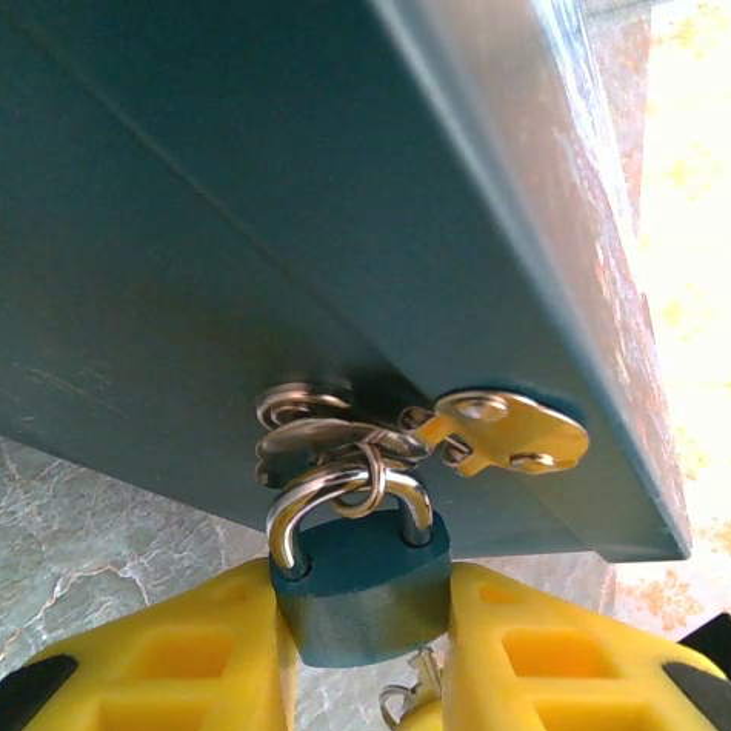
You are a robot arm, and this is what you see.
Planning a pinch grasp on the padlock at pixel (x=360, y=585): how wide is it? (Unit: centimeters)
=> 2.3
